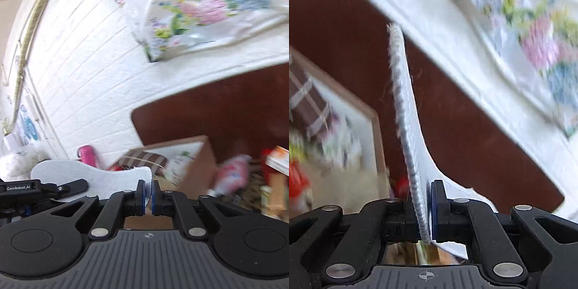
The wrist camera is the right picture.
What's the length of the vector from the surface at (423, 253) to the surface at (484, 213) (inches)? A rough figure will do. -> 15 in
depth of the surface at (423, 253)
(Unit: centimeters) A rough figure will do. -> 44 cm
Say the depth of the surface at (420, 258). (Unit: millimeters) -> 431 mm
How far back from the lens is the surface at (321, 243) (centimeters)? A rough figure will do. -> 8 cm
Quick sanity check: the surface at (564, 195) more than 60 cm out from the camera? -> yes
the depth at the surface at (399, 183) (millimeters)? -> 567 mm
